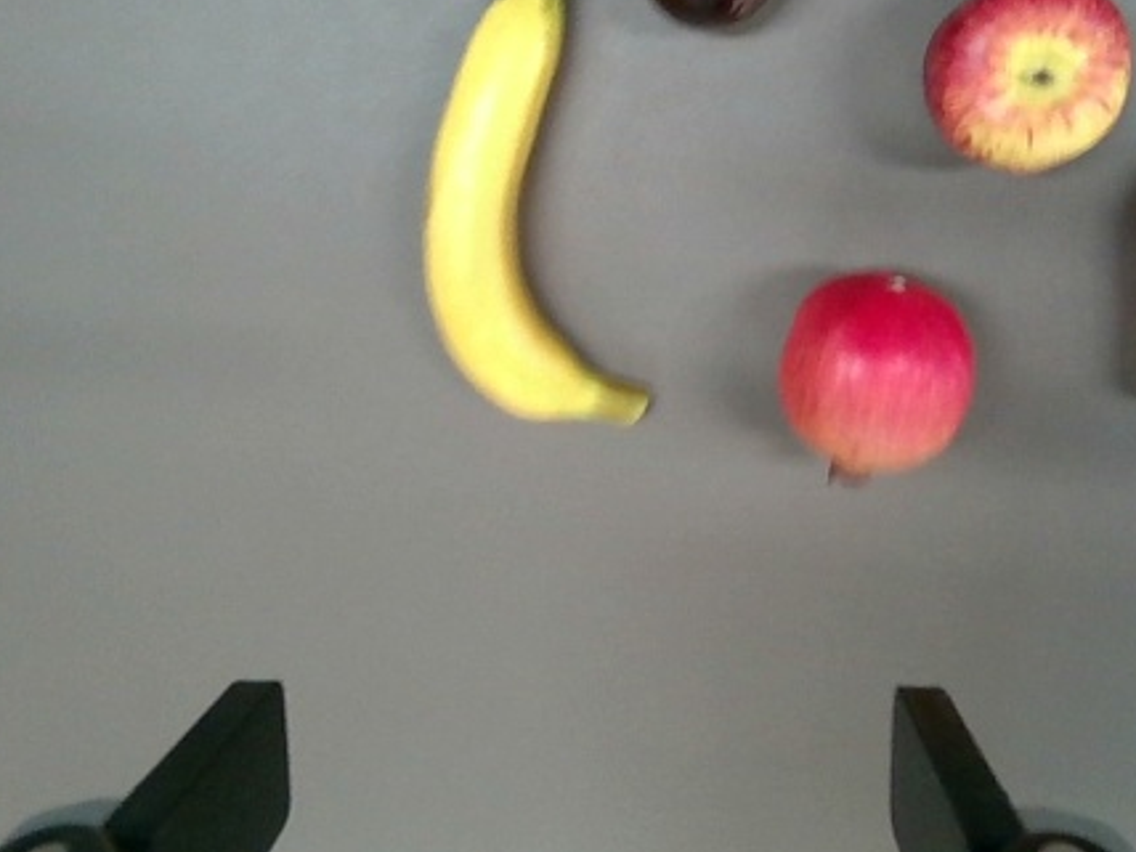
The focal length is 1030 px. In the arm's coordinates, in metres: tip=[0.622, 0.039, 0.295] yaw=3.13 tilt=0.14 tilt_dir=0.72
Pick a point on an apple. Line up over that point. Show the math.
Apple: at (1025, 67)
Going straight down, the gripper lands at: (700, 366)
Error right in the image ≈ 0.121 m
Error up in the image ≈ 0.122 m
Image right, in the arm's axes = (cos(yaw), sin(yaw)) = (cos(3.13), sin(3.13)) = (-1.000, 0.012)
Image up, in the arm's axes = (-sin(yaw), cos(yaw)) = (-0.012, -1.000)
Move = error right * image right + error up * image up = 0.121 * (-1.000, 0.012) + 0.122 * (-0.012, -1.000) = (-0.122, -0.121) m
Target = tip + move = (0.622, 0.039) + (-0.122, -0.121) = (0.500, -0.082) m
Length of the move = sqrt((-0.122)^2 + (-0.121)^2) = 0.172 m
Lined up to begin with (within 0.02 m)? 0.172 >= 0.02, so no
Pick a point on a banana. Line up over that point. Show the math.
Banana: at (500, 338)
Going straight down, the gripper lands at: (700, 366)
Error right in the image ≈ -0.083 m
Error up in the image ≈ 0.019 m
Image right, in the arm's axes = (cos(yaw), sin(yaw)) = (cos(3.13), sin(3.13)) = (-1.000, 0.012)
Image up, in the arm's axes = (-sin(yaw), cos(yaw)) = (-0.012, -1.000)
Move = error right * image right + error up * image up = -0.083 * (-1.000, 0.012) + 0.019 * (-0.012, -1.000) = (0.083, -0.020) m
Target = tip + move = (0.622, 0.039) + (0.083, -0.020) = (0.705, 0.019) m
Length of the move = sqrt(0.083^2 + (-0.020)^2) = 0.085 m
Lined up to begin with (within 0.02 m)? 0.085 >= 0.02, so no
